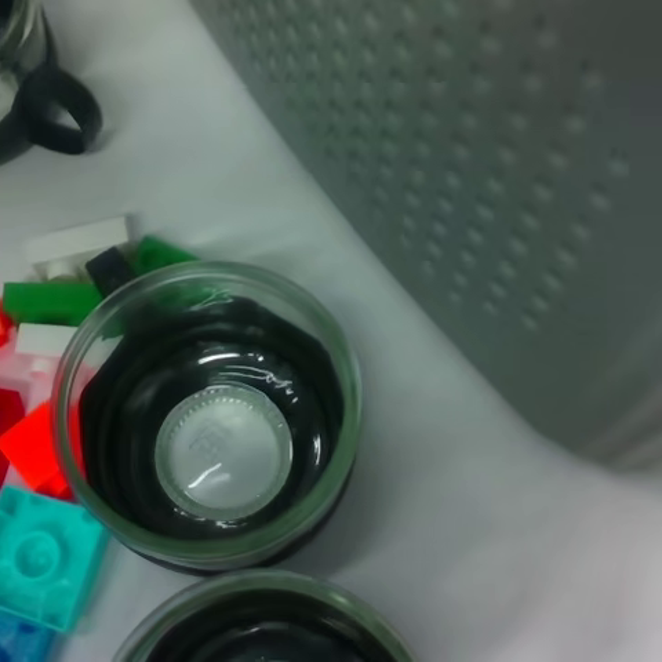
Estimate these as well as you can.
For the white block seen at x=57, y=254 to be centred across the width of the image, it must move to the right.
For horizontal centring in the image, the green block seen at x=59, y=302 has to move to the right.
